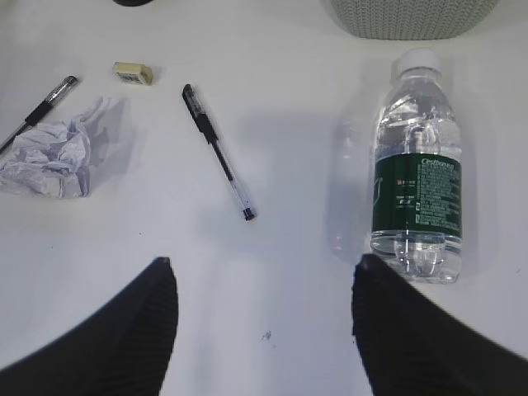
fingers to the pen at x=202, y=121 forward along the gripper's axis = 276 mm
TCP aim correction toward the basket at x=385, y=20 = right by 108 mm / up by 56 mm
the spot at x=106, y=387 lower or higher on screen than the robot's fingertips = lower
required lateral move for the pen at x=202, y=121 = left
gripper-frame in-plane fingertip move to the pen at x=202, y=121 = left by 51 mm / down by 33 mm
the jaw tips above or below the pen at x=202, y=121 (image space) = below
